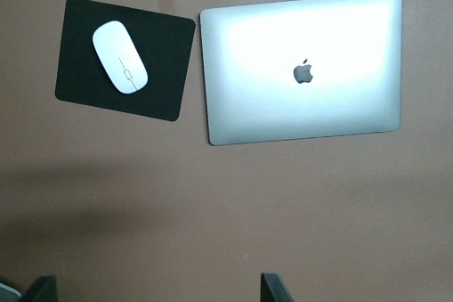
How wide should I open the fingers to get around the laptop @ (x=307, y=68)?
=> approximately 20.9 cm
